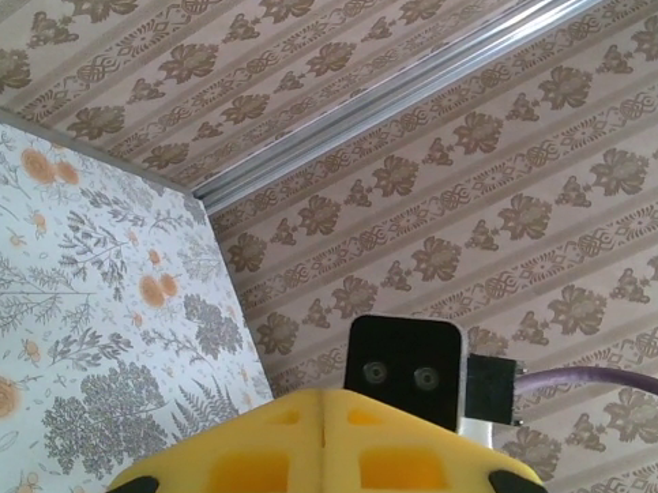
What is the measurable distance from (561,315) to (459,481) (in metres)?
0.717

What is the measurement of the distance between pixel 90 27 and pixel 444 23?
463mm

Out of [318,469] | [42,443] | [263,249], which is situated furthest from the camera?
[263,249]

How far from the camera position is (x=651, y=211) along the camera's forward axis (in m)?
0.698

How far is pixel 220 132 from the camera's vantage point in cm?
75.5

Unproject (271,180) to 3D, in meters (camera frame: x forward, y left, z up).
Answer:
(0.872, 0.095, 0.110)

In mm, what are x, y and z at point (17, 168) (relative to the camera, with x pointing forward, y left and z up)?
(489, 297, 74)

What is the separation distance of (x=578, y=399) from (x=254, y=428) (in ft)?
2.373

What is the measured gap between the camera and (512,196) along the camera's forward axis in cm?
75.5

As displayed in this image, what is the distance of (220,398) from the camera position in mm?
639

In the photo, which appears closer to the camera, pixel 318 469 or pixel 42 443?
pixel 318 469

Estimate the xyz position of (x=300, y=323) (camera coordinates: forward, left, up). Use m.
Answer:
(0.826, 0.045, -0.118)

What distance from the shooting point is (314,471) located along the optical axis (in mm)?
67

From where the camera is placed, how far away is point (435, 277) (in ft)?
2.535

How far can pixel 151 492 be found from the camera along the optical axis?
0.062 meters

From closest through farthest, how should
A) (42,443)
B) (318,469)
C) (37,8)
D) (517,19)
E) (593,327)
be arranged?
(318,469)
(42,443)
(37,8)
(593,327)
(517,19)

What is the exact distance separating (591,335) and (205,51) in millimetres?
598

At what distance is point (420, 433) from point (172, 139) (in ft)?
2.318

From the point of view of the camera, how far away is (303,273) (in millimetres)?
836

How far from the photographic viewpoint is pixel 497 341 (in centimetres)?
73.7

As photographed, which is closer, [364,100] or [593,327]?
[593,327]

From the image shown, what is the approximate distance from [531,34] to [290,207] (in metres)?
0.445
